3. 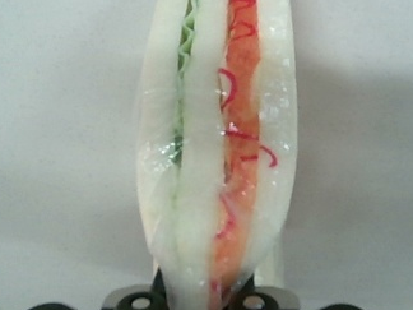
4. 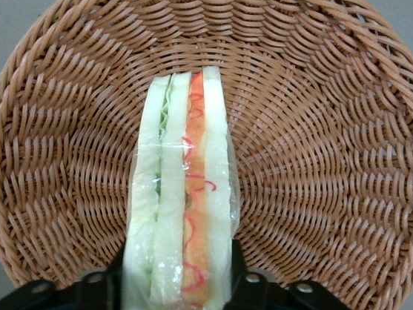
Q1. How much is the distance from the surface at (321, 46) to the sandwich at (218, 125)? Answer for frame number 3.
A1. approx. 8.8 cm

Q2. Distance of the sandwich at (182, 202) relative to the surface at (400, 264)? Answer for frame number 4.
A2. approx. 15.0 cm

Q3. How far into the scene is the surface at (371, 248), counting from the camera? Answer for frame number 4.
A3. approx. 20.0 cm

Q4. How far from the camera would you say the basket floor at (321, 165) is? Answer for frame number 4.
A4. approx. 21.1 cm

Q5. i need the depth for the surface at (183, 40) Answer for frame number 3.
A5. approx. 16.9 cm

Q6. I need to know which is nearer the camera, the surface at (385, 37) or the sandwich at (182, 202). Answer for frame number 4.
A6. the sandwich at (182, 202)

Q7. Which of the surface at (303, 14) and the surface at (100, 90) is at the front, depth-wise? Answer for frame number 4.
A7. the surface at (303, 14)

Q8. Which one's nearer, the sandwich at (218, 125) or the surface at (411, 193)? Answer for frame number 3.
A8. the sandwich at (218, 125)

